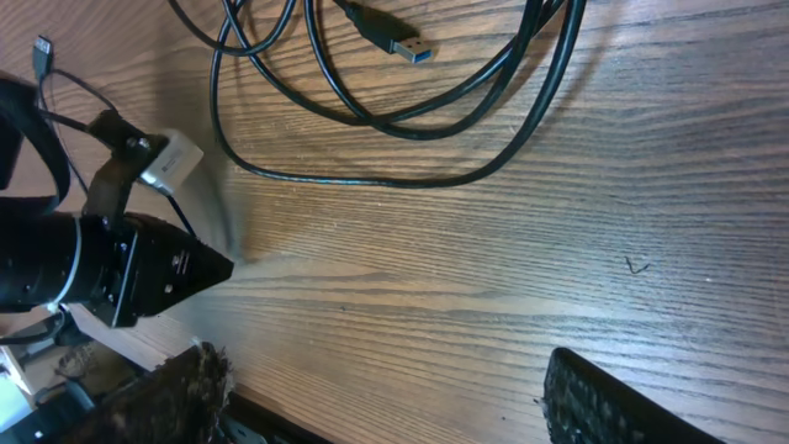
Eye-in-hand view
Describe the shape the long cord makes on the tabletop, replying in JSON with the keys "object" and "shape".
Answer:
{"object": "cord", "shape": "loose, overlapping curved loops"}
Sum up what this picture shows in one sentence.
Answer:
A black cable with a USB plug lies loosely looped on a brown wood-grain table, with a black mechanical device at the left and dark gripper fingers at the bottom edge.
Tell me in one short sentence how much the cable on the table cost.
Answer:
I can't tell the cable's price from a photo.
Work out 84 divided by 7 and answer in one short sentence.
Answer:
84 divided by 7 is 12.
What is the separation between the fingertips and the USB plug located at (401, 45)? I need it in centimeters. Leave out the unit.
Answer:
14.2
